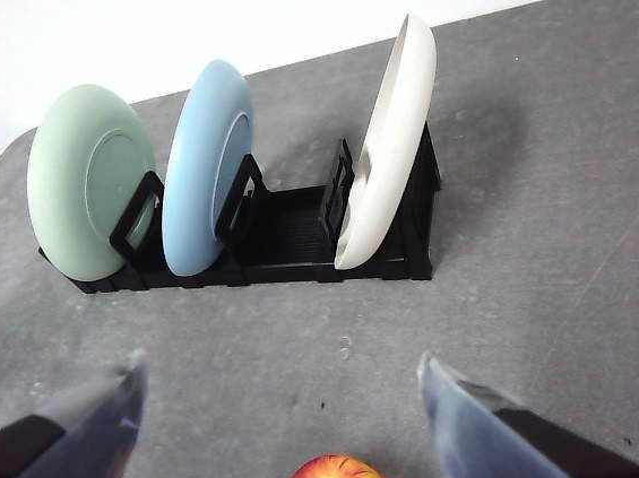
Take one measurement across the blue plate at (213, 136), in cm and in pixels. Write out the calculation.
Physical size ~ 18.7 cm
Opposite edges: (174, 274), (234, 67)
Size in the image = sqrt((234 - 174)**2 + (274 - 67)**2) = 216 px
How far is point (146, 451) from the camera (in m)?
0.43
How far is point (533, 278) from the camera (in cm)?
39.3
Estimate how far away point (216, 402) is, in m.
0.43
